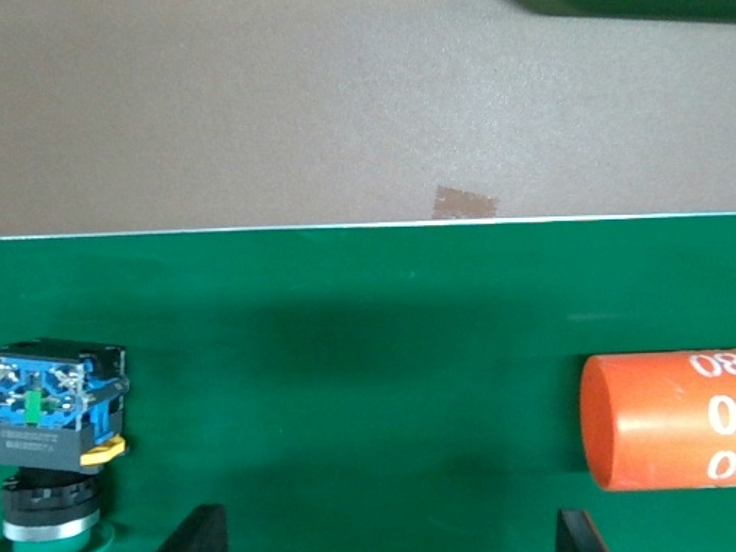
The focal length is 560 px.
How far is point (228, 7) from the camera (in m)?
0.25
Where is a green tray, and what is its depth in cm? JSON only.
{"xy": [363, 388], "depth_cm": 20.7}
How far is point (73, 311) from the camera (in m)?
0.20
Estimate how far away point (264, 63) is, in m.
0.26
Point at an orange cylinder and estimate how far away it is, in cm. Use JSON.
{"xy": [685, 419], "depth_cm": 17.9}
